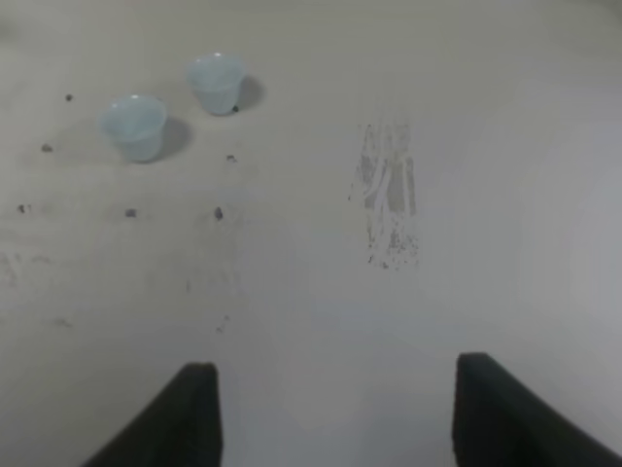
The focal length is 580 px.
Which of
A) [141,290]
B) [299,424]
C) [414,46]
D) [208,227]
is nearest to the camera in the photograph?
[299,424]

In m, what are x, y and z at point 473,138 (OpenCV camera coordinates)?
(0.148, -0.089, 0.530)

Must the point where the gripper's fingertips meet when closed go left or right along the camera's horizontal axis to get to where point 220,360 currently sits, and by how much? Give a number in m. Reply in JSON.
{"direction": "left", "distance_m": 0.065}

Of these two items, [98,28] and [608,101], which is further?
[98,28]

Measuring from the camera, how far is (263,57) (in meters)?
0.609

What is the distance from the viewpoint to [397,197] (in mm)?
486

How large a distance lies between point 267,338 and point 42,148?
11.17 inches

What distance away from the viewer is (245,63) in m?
0.603

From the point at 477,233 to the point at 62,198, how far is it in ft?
1.112

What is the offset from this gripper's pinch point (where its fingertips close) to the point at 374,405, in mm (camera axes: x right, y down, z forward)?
(37, 76, 256)

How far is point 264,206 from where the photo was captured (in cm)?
48.2

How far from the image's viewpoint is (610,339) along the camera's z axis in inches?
15.90

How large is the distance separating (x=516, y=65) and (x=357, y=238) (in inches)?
11.02

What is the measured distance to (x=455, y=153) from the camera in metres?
0.519

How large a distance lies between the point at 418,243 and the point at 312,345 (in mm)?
121

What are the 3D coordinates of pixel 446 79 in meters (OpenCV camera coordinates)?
(0.136, -0.157, 0.584)

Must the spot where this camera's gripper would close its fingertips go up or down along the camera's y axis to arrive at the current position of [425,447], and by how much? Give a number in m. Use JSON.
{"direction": "down", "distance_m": 0.097}

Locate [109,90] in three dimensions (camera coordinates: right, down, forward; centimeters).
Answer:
(-19.5, -14.3, 57.7)

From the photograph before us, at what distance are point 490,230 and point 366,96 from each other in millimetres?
189

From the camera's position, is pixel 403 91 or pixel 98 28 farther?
pixel 98 28

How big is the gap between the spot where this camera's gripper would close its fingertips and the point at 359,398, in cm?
27.0

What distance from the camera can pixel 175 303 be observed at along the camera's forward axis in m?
0.425

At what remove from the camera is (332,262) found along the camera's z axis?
44.6cm

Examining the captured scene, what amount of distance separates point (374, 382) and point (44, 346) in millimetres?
226

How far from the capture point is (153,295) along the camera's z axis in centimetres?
42.9

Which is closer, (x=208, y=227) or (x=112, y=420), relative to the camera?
(x=112, y=420)

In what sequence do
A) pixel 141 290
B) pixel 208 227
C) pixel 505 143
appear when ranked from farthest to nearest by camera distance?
pixel 505 143
pixel 208 227
pixel 141 290
